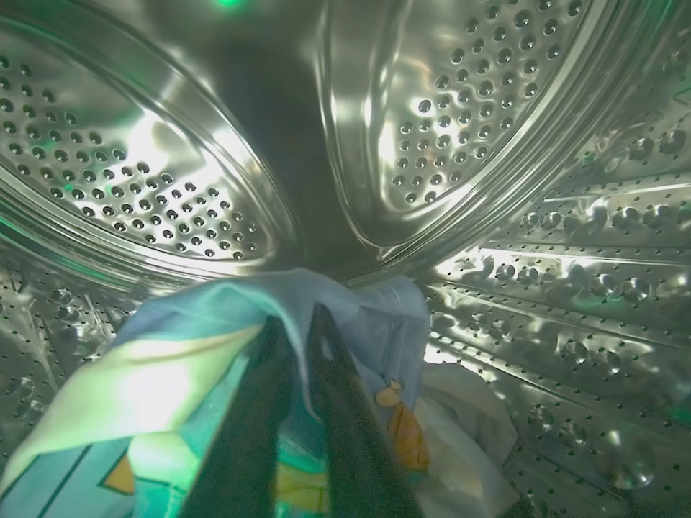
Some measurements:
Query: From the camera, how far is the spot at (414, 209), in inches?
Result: Approximately 11.5 inches
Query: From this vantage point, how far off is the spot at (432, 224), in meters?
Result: Approximately 0.296 meters
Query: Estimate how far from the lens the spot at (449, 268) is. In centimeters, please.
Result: Approximately 29.3 centimeters
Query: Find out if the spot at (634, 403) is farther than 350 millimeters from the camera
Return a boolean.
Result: False
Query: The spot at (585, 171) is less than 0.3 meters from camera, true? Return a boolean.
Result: True
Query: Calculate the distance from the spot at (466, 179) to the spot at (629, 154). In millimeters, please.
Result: Approximately 96 millimeters
